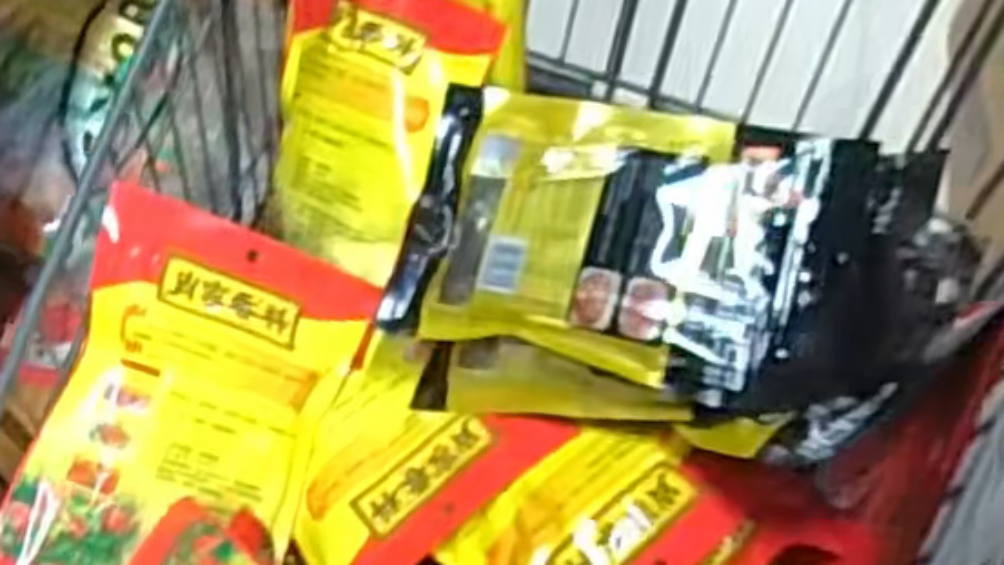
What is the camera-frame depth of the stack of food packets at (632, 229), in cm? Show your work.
Edges: (407, 222), (955, 300)
True span across the line of sight ~ 29.2 cm
Apparent span = sqrt((955 - 407)**2 + (300 - 222)**2) = 554 px
Focal length ~ 1140 px
Distance = focal length * true span / apparent span = 1140 * 29.2 / 554 = 60.1 cm
